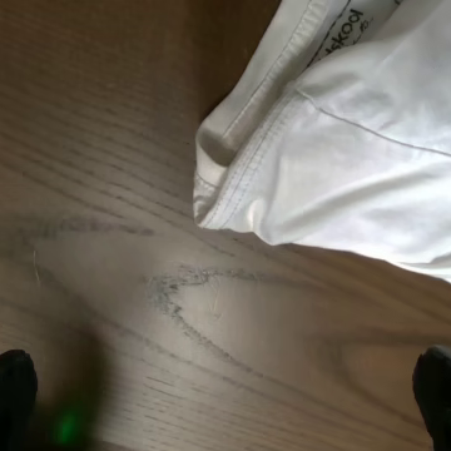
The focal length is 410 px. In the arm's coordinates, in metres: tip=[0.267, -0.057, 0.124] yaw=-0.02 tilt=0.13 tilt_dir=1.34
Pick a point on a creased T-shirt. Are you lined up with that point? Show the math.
Creased T-shirt: pixel (411, 138)
Where the gripper would land: (217, 212)
Error right in the image ~ 0.095 m
Error up in the image ~ 0.040 m
Image right, in the arm's axes = (cos(yaw), sin(yaw)) = (cos(-0.02), sin(-0.02)) = (1.000, -0.020)
Image up, in the arm's axes = (-sin(yaw), cos(yaw)) = (0.020, 1.000)
Move = error right * image right + error up * image up = 0.095 * (1.000, -0.020) + 0.040 * (0.020, 1.000) = (0.096, 0.038) m
Goal = tip + move = (0.267, -0.057) + (0.096, 0.038) = (0.363, -0.019) m
Length of the move = sqrt(0.096**2 + 0.038**2) = 0.103 m
Lined up (within 0.02 m)? 0.103 >= 0.02, so no
